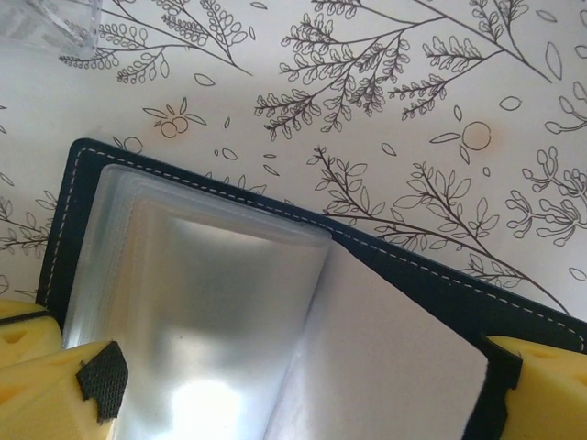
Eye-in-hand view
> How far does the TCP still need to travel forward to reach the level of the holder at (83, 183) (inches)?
Approx. 1.5 inches.
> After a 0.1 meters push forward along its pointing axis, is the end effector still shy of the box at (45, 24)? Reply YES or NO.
NO.
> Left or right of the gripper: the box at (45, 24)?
Looks like left.
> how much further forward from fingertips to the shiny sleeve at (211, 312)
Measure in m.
Something like 0.011 meters.
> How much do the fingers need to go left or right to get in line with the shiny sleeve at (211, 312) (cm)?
From here, 2.5 centimeters left.
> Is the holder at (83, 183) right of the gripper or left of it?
That's left.
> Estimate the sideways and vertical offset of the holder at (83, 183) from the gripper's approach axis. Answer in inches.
Shift 2.7 inches left and 1.4 inches up.
